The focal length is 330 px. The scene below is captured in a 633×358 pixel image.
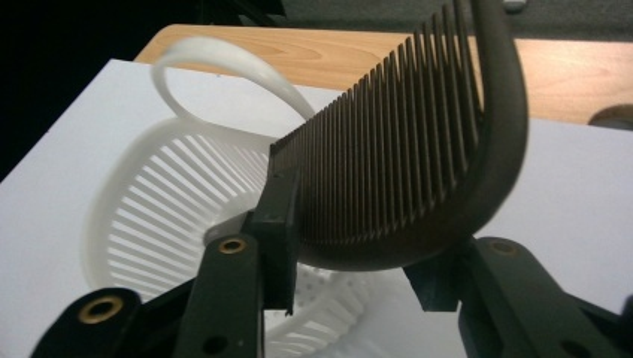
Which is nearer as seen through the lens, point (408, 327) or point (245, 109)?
point (408, 327)

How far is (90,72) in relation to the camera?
0.980 m

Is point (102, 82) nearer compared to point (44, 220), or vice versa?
point (44, 220)

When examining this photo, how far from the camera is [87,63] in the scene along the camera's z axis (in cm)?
96.9

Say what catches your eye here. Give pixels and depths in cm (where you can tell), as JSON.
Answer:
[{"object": "basket", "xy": [148, 217], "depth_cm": 19.0}, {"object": "comb", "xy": [417, 170]}]

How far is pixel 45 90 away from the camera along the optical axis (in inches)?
34.91

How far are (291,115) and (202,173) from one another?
10.8cm

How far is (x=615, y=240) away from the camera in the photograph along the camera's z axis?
0.553ft

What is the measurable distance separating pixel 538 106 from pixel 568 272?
129 millimetres

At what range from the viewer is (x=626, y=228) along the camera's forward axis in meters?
0.170

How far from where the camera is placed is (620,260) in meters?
0.164

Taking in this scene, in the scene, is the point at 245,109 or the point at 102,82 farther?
the point at 102,82

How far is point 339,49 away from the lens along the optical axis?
1.117 ft

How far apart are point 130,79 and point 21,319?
0.272 meters

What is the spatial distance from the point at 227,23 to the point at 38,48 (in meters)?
0.689

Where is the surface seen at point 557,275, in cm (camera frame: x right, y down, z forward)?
(12.7, 5.1, 16.9)

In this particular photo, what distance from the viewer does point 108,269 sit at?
15.1 cm

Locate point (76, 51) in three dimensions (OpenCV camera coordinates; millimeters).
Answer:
(-696, -370, 937)
